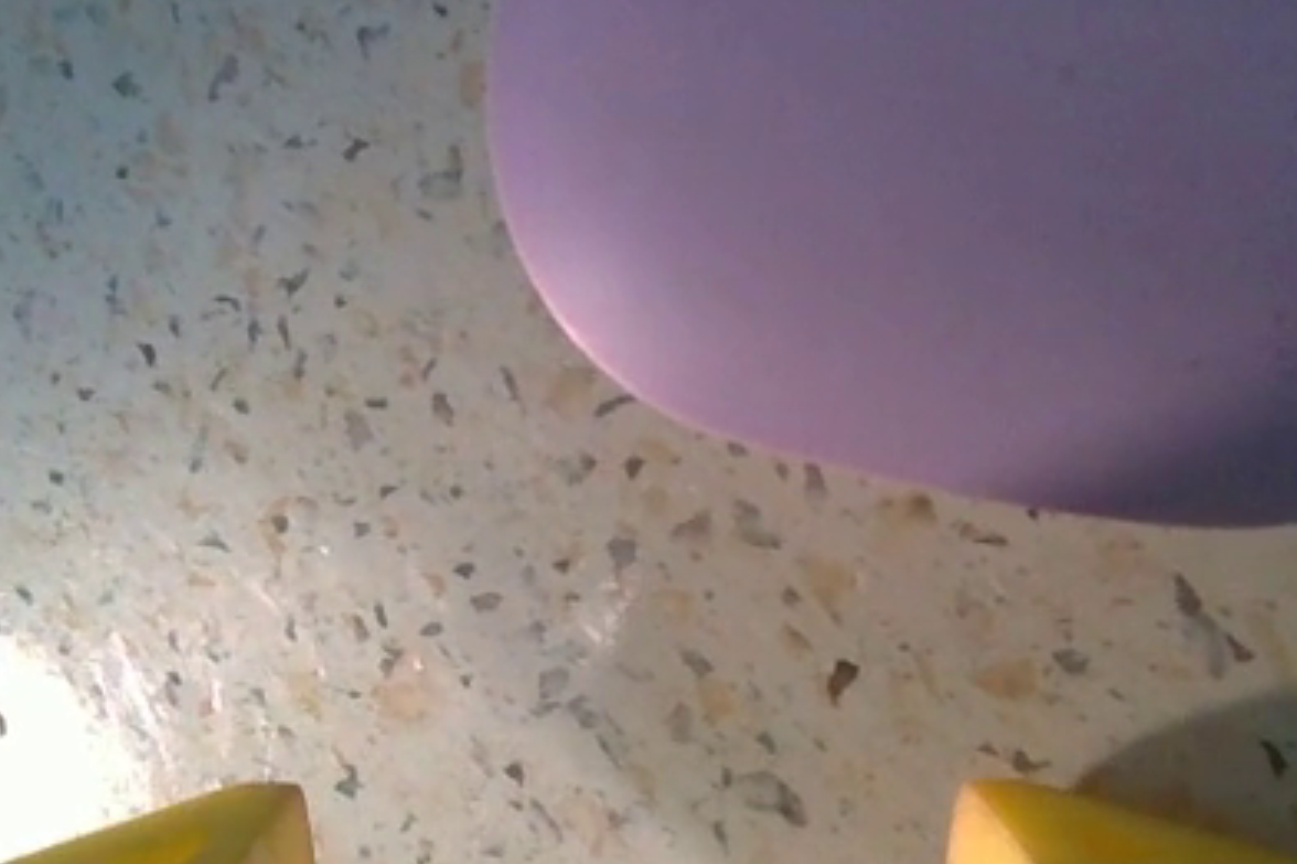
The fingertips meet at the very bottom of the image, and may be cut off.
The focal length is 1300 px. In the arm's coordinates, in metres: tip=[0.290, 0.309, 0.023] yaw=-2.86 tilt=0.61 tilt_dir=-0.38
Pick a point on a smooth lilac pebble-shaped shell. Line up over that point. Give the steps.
Smooth lilac pebble-shaped shell: at (1070, 94)
Where the gripper would land: (706, 784)
Error right in the picture ≈ 0.031 m
Error up in the picture ≈ 0.049 m
Picture right, in the arm's axes = (cos(yaw), sin(yaw)) = (cos(-2.86), sin(-2.86)) = (-0.961, -0.278)
Picture up, in the arm's axes = (-sin(yaw), cos(yaw)) = (0.278, -0.961)
Move = error right × picture right + error up × picture up = 0.031 × (-0.961, -0.278) + 0.049 × (0.278, -0.961) = (-0.016, -0.056) m
Target = tip + move = (0.290, 0.309) + (-0.016, -0.056) = (0.274, 0.253) m
Distance to move = √((-0.016)² + (-0.056)²) = 0.058 m
Lined up already (within 0.02 m)? 0.058 ≥ 0.02, so no
